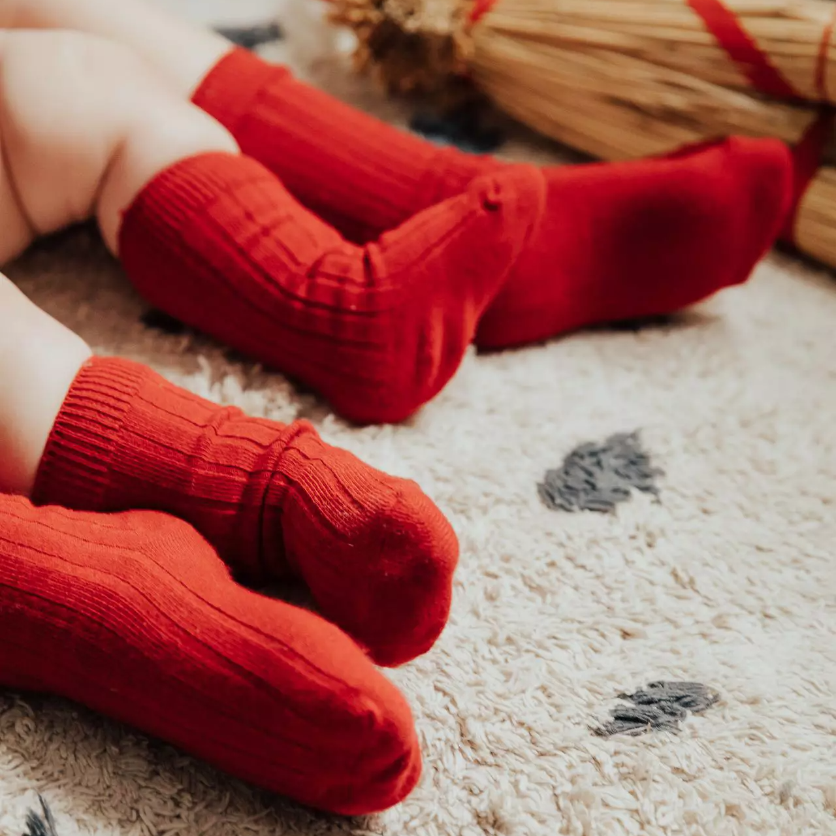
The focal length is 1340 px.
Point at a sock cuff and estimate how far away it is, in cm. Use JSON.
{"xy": [185, 196], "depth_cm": 49.5}
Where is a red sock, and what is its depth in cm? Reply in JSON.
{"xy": [584, 213], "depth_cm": 57.9}
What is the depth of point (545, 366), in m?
0.564
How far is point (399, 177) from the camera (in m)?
0.558
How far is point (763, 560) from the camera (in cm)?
49.0
